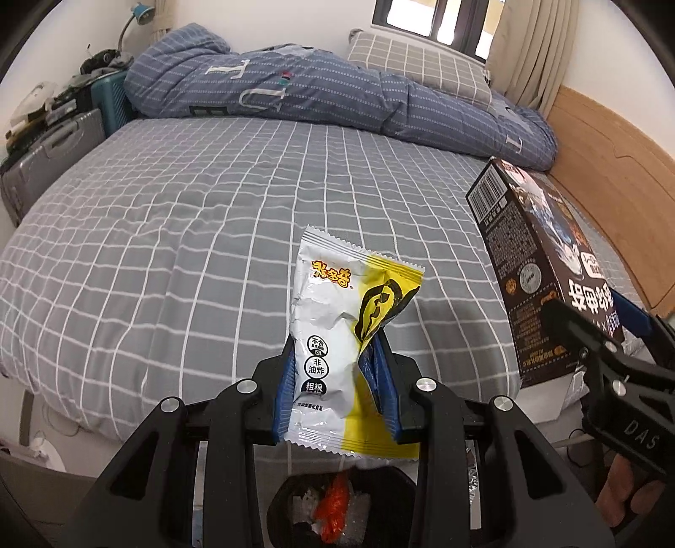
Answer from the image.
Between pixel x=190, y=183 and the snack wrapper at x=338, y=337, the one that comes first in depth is the snack wrapper at x=338, y=337.
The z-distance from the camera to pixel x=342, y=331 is 109 mm.
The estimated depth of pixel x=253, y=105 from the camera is 683 mm.
